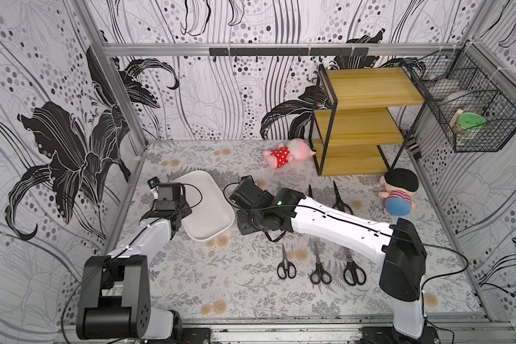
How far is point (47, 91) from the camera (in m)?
0.72
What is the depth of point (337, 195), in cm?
105.5
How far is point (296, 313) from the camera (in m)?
0.80
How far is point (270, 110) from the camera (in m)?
1.17
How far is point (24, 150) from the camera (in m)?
0.66
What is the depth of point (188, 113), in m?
1.17
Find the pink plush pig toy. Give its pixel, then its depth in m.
(297, 149), 1.118 m
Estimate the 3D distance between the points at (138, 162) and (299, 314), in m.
0.89
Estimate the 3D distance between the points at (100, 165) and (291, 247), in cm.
70.2
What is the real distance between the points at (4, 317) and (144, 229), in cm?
38.8
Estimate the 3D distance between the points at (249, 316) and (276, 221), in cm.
39.8
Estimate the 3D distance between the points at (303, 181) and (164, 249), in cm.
55.4
